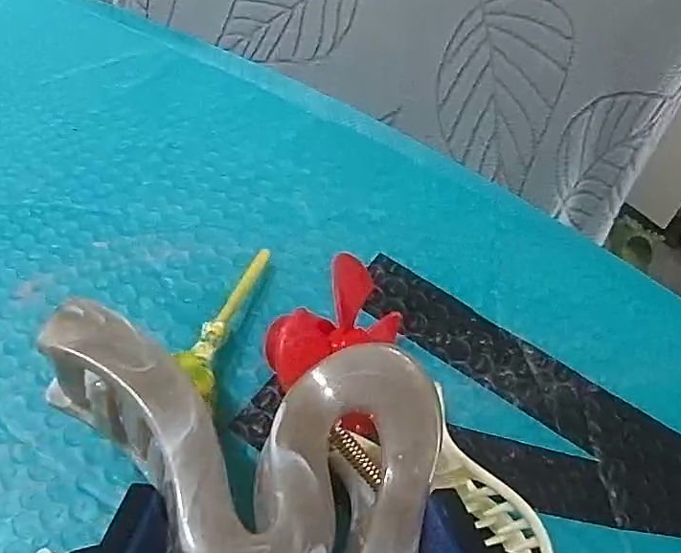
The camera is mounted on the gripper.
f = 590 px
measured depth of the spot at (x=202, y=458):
9.9 centimetres
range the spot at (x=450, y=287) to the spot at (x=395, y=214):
3.7 centimetres
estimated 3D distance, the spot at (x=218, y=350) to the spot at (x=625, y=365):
14.3 centimetres
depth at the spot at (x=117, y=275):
19.2 centimetres
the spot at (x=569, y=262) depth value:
22.0 centimetres
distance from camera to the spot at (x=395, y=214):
22.5 centimetres
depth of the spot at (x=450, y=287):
20.8 centimetres
